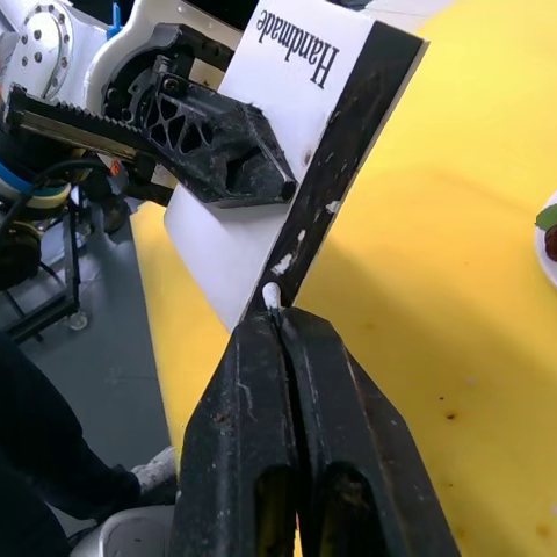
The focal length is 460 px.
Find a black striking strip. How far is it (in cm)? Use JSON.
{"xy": [390, 57], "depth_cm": 8.6}
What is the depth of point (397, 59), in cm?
8.6
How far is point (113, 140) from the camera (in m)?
0.140
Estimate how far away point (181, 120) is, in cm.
12.6
